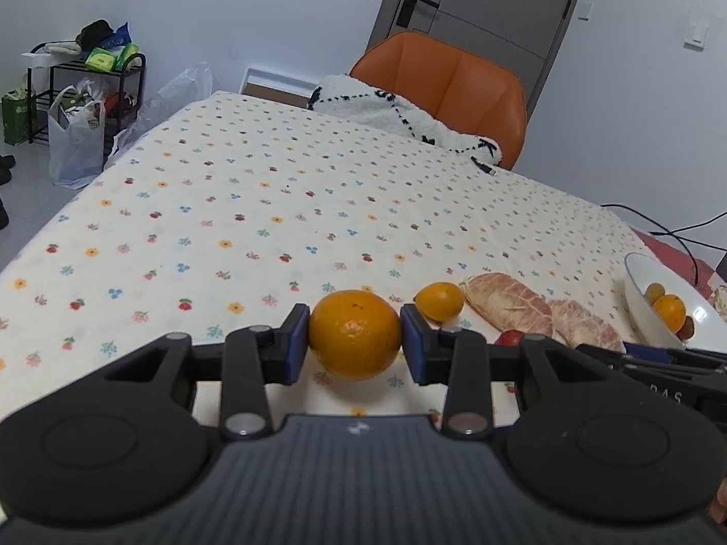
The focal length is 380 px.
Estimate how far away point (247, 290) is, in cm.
19.2
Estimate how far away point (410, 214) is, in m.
0.33
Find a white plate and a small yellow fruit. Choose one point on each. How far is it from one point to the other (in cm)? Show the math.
White plate: pixel (646, 269), depth ≈ 33.6 cm
Small yellow fruit: pixel (439, 301), depth ≈ 21.1 cm
Offset across the image ≈ 28.0 cm
Depth offset = 33.6 - 21.1 = 12.5 cm
Straight-line distance = √(offset across the image² + depth offset²) = √(28.0² + 12.5²) = 30.7 cm
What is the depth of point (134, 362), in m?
0.08
